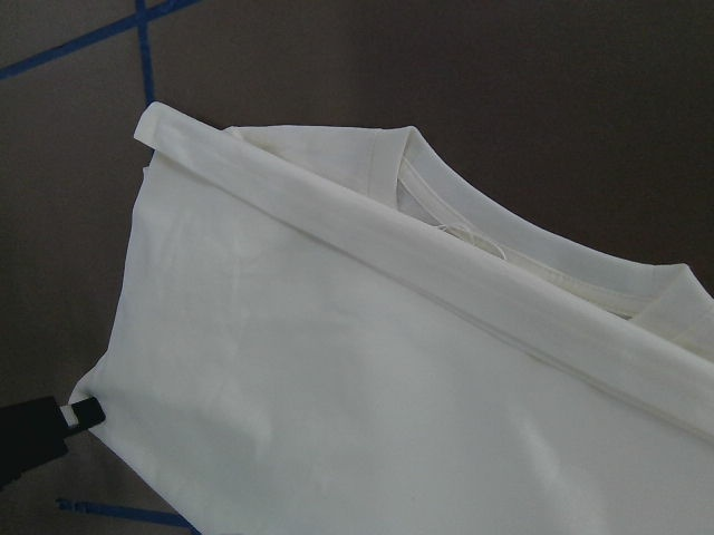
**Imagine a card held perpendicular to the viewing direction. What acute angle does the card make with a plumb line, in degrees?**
~67 degrees.

